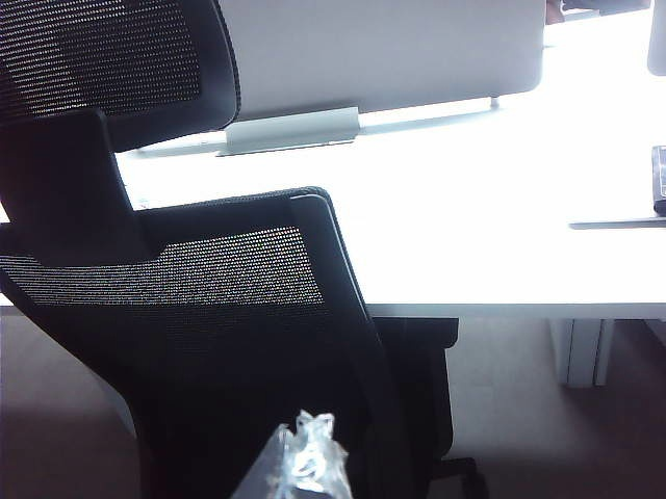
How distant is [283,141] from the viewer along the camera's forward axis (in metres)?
1.202

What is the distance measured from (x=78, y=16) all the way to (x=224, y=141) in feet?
3.041

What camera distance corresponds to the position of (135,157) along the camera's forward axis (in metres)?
1.342

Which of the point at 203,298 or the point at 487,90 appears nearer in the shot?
the point at 203,298

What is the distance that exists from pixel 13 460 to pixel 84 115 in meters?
1.619

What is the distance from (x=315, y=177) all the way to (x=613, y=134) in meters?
0.569

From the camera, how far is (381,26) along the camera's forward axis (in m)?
1.066

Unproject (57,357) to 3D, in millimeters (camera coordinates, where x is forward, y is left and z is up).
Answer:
(1913, 1132, -440)

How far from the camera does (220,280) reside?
0.488 m

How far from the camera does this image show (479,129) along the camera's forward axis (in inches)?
40.41

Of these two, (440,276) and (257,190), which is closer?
(440,276)

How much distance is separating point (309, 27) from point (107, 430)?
4.492 ft

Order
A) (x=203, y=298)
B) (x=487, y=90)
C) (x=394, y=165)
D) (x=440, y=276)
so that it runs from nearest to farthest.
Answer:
(x=203, y=298)
(x=440, y=276)
(x=394, y=165)
(x=487, y=90)

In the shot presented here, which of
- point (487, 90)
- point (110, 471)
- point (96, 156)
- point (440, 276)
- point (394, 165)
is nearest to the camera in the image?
point (96, 156)

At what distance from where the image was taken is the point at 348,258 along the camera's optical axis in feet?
1.548

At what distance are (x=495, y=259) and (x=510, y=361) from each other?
889 millimetres

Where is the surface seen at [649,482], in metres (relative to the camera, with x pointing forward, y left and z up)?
(1.060, -0.700, -0.530)

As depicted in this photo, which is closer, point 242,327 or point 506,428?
point 242,327

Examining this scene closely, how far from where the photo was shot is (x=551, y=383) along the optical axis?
1.332 m

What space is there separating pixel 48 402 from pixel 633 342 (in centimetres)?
194.7

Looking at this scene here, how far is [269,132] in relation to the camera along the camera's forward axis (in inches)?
48.26

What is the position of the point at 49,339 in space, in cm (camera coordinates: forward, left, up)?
(203.1, 123.7, -39.1)

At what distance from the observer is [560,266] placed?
0.610 metres
